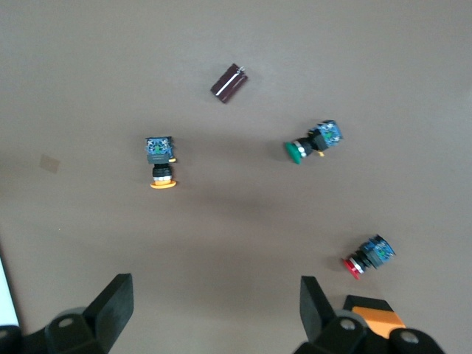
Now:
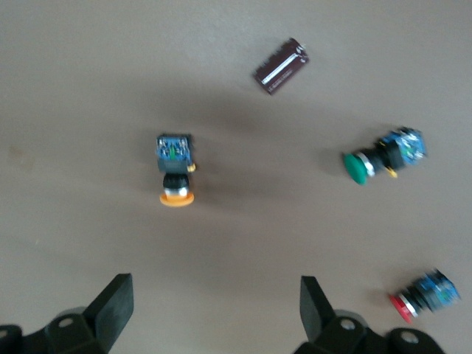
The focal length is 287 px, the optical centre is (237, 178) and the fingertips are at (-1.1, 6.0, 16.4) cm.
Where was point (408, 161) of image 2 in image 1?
[330, 143]
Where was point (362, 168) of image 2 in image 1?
[296, 151]
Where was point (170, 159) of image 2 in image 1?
[156, 153]
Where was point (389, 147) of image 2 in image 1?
[314, 134]
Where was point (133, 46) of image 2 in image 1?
[128, 77]
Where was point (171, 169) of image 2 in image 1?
[157, 161]
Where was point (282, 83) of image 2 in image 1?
[231, 95]
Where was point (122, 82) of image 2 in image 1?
[121, 102]
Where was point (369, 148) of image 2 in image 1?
[303, 137]
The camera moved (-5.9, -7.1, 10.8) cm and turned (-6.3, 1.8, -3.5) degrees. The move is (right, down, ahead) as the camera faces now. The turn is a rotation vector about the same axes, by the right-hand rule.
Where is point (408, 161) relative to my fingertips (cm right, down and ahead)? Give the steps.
Match in image 1: (330, 143)
Lens distortion: small
With the camera's turn undone = (330, 143) rotated by (6.3, -1.8, 3.5) degrees = (325, 117)
Shift in x = 325 - 408 = -83 px
Pixels from centre = 325 - 237 = 88 px
Depth = (focal length * move right - pixels from centre * move ahead) / shift = (287 * (-5.9) - 88 * 10.8) / (-83) = (-1693.3 - 950.4) / (-83) = -2643.7 / (-83) = 31.9 cm
Right of the camera: about 19.3 cm
Down from the camera: about -1.9 cm
Offset = (right, down, depth) - fingertips = (19.3, -1.9, 31.9) - (-1.1, 6.0, 16.4) = (20.4, -7.9, 15.5) cm
Between the fingers? no
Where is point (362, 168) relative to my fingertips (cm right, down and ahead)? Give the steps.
Match in image 1: (296, 151)
Lens distortion: small
With the camera's turn undone = (296, 151) rotated by (6.3, -1.8, 3.5) degrees = (290, 122)
Shift in x = 290 - 362 = -72 px
Pixels from centre = 290 - 237 = 53 px
Depth = (focal length * move right - pixels from centre * move ahead) / shift = (287 * (-5.9) - 53 * 10.8) / (-72) = (-1693.3 - 572.4) / (-72) = -2265.7 / (-72) = 31.5 cm
Right of the camera = (x - centre x) * depth / focal length = (362 - 237) * 31.5 / 287 = 13.7 cm
Down from the camera = (y - centre y) * depth / focal length = (168 - 178) * 31.5 / 287 = -1.1 cm
Offset = (right, down, depth) - fingertips = (13.7, -1.1, 31.5) - (-1.1, 6.0, 16.4) = (14.8, -7.1, 15.1) cm
Between the fingers? no
